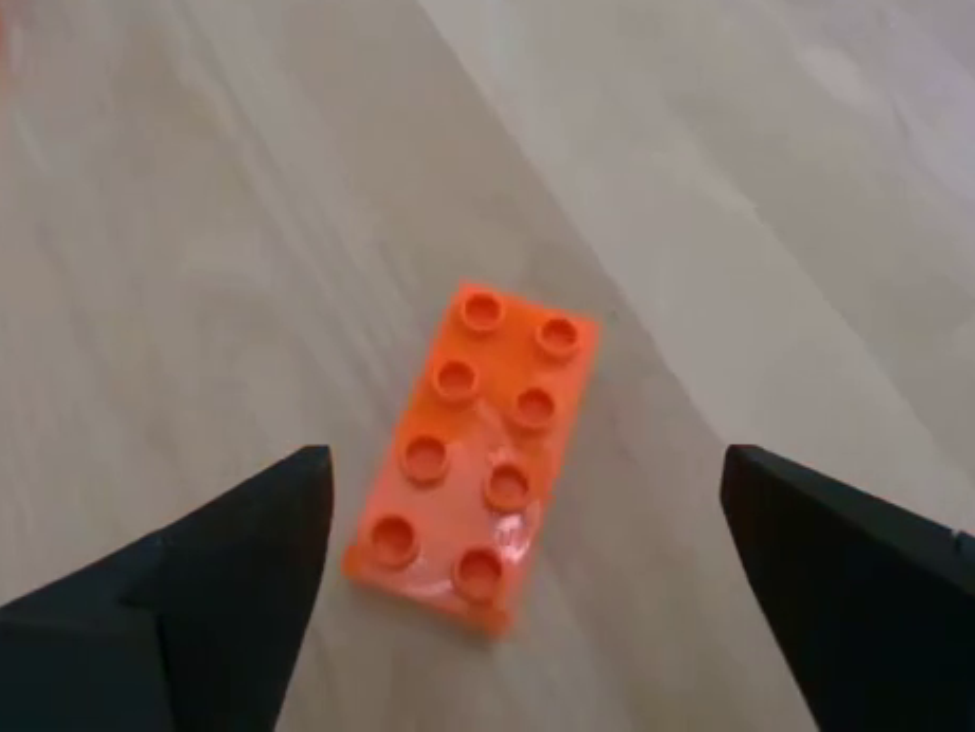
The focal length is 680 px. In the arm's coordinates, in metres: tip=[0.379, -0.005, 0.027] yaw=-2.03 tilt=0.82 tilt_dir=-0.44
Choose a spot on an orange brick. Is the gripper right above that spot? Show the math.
Orange brick: at (472, 458)
Going straight down, the gripper lands at: (521, 502)
Offset right in the picture ≈ -0.009 m
Offset up in the picture ≈ 0.009 m
Picture right, in the arm's axes = (cos(yaw), sin(yaw)) = (cos(-2.03), sin(-2.03)) = (-0.443, -0.896)
Picture up, in the arm's axes = (-sin(yaw), cos(yaw)) = (0.896, -0.443)
Move = offset right × picture right + offset up × picture up = -0.009 × (-0.443, -0.896) + 0.009 × (0.896, -0.443) = (0.012, 0.004) m
Goal = tip + move = (0.379, -0.005) + (0.012, 0.004) = (0.391, -0.001) m
Length of the move = √(0.012² + 0.004²) = 0.013 m
Lined up (within 0.02 m)? 0.013 < 0.02, so yes
